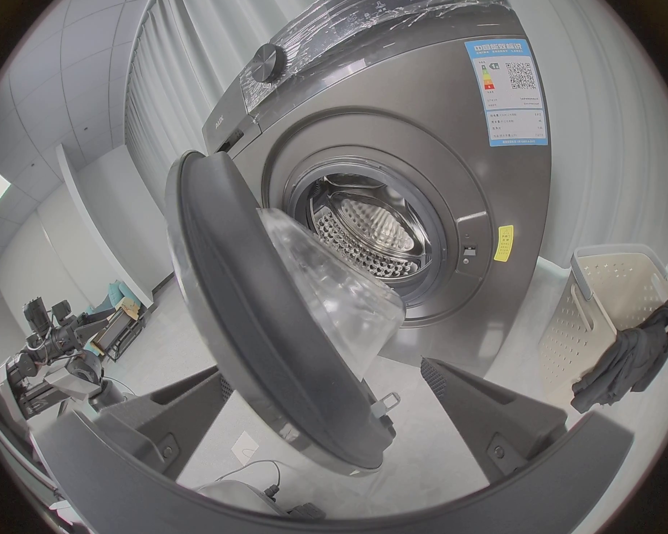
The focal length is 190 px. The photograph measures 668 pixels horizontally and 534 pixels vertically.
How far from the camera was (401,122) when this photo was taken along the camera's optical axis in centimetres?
17.0

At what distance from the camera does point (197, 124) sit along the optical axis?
0.94 m

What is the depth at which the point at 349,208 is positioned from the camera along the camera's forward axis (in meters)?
0.65

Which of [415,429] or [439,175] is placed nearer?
[439,175]

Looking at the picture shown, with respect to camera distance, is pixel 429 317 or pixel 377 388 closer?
pixel 429 317

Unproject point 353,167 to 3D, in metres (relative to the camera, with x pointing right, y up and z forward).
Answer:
(0.026, 0.134, 0.236)

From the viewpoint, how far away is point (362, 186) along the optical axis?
55.3 centimetres

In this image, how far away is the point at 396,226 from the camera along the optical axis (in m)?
0.59

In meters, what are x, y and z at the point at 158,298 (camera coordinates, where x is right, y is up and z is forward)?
(-2.602, -0.472, 2.115)

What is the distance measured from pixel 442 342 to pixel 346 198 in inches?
20.34

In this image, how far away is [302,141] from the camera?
9.85 inches

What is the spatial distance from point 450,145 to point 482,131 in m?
0.04

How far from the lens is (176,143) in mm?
1180

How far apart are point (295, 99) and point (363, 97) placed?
0.323ft

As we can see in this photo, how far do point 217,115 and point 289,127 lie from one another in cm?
20.5

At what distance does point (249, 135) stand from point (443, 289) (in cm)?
43.0

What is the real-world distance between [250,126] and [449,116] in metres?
0.30

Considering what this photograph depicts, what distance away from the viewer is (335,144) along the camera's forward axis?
23.2cm

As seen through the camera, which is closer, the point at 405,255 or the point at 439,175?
the point at 439,175

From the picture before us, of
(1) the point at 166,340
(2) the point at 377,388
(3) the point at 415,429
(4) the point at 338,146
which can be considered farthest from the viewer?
(1) the point at 166,340

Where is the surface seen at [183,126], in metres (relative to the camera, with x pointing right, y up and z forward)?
(-1.198, 1.127, 1.006)

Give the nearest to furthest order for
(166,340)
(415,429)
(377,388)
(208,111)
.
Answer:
(415,429) → (377,388) → (208,111) → (166,340)

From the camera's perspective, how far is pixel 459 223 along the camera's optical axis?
21.5 cm
